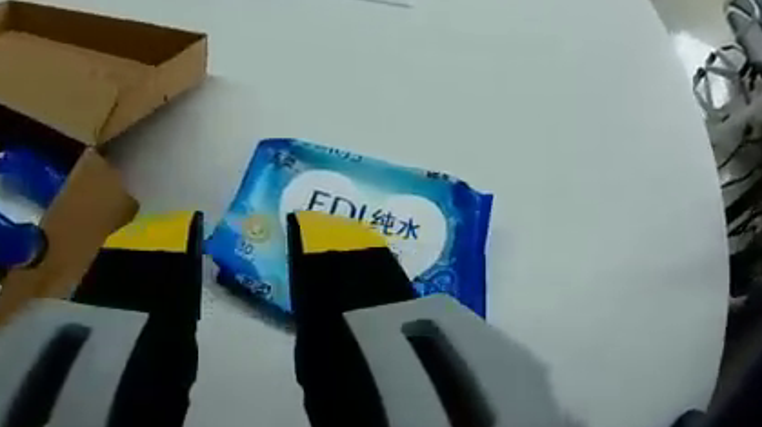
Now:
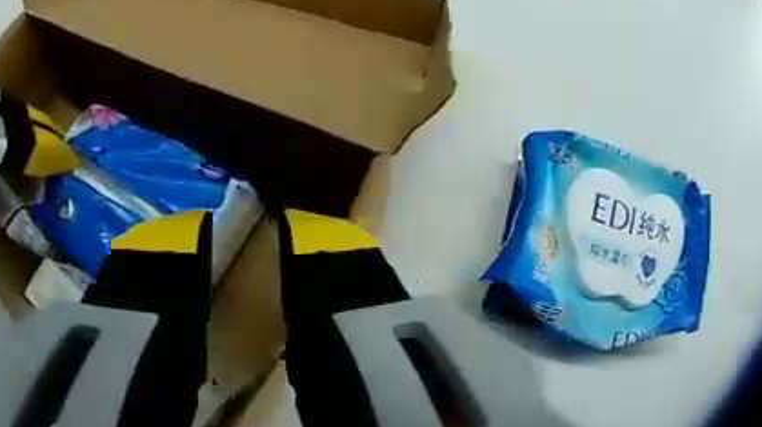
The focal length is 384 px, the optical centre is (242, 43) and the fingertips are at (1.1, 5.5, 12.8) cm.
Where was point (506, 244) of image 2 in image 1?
[222, 227]
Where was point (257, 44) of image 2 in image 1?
[58, 79]
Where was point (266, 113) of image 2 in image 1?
[38, 122]
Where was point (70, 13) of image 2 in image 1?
out of view
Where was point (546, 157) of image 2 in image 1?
[265, 160]
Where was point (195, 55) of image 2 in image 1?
[14, 88]
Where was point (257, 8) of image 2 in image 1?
[77, 51]
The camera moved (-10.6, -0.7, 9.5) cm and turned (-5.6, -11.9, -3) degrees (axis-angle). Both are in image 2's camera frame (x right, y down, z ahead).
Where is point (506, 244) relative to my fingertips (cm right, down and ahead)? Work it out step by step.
Match in image 1: (222, 227)
Lens distortion: too large to triangulate
Depth by eye ≈ 14.3 cm
Right of the camera ≈ 13.6 cm
Down from the camera ≈ 10.4 cm
Offset = (right, down, depth) - fingertips = (13.6, 10.4, 14.3) - (1.1, 5.5, 12.8) = (12.5, 4.9, 1.5) cm
Is that point where the fingertips would close? no
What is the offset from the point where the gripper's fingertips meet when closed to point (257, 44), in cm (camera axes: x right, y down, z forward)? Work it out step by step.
Match in image 1: (58, 79)
Lens distortion: too large to triangulate
Depth by eye ≈ 24.4 cm
Right of the camera = (x - centre x) × depth / focal length = (257 - 242) × 24.4 / 384 = 1.0 cm
Down from the camera = (y - centre y) × depth / focal length = (44 - 43) × 24.4 / 384 = 0.1 cm
Offset = (right, down, depth) - fingertips = (1.0, 0.1, 24.4) - (1.1, 5.5, 12.8) = (-0.1, -5.4, 11.6) cm
Is that point where the fingertips would close? no
